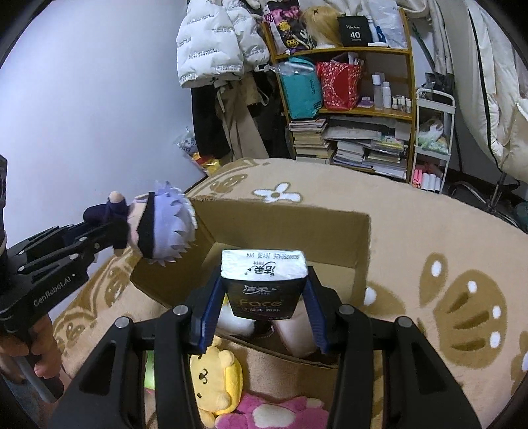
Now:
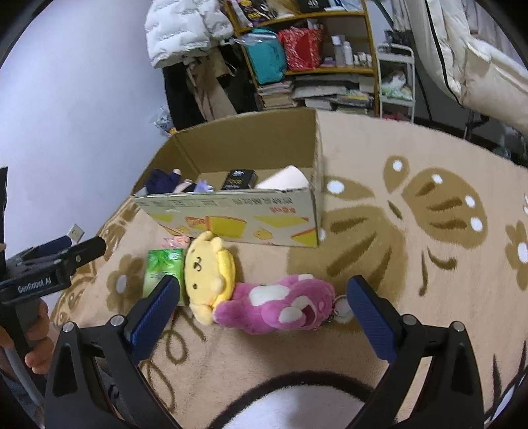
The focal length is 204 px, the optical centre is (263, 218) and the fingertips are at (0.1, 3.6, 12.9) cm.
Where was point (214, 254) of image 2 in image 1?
[221, 370]
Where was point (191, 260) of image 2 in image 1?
[197, 370]
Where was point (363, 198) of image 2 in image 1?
[392, 314]
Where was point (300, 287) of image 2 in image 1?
[306, 416]
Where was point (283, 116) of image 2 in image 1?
[330, 217]
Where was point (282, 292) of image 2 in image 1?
[286, 419]
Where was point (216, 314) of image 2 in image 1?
[219, 425]
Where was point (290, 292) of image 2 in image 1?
[295, 420]
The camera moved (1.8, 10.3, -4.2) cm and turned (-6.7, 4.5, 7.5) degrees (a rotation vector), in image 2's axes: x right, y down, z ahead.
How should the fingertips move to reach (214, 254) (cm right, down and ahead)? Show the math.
In image 1: (221, 370)
Lens distortion: too large to triangulate
Estimated depth ≈ 22.6 cm
Right of the camera ≈ -5.7 cm
Down from the camera ≈ 4.1 cm
From the fingertips = (right, down, depth) - fingertips = (-5.7, 4.1, 22.6) - (0.1, 3.6, 12.9) = (-5.8, 0.5, 9.7) cm
Between the fingers? no
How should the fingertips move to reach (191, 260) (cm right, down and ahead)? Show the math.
In image 1: (197, 370)
Lens distortion: too large to triangulate
Estimated depth ≈ 22.3 cm
Right of the camera ≈ -8.3 cm
Down from the camera ≈ 4.9 cm
From the fingertips = (right, down, depth) - fingertips = (-8.3, 4.9, 22.3) - (0.1, 3.6, 12.9) = (-8.4, 1.3, 9.4) cm
Between the fingers? no
